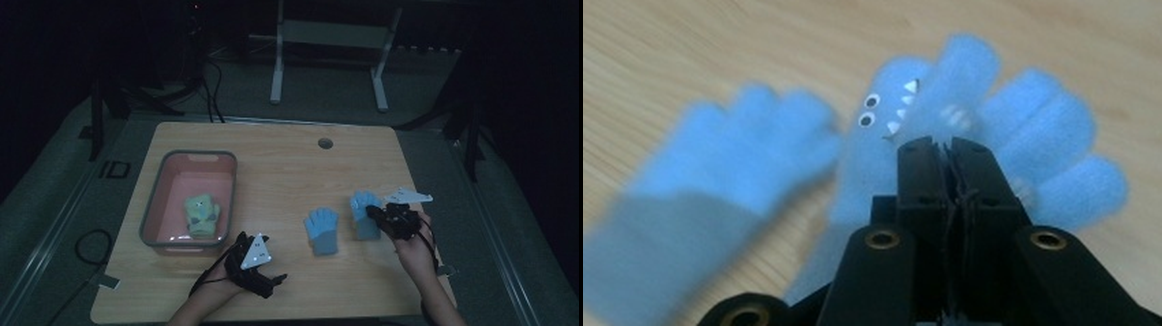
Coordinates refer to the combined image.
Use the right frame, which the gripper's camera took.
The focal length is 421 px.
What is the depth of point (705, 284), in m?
0.169
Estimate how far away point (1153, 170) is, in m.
0.206
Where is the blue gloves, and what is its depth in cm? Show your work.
Location: (780, 157)
Opposite edges: (584, 305), (807, 92)
Apparent size = sqrt((807 - 584)**2 + (305 - 92)**2) = 308 px
Real size ~ 12.8 cm
Depth = focal length * real size / apparent size = 421 * 12.8 / 308 = 17.5 cm
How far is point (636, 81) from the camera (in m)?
0.232
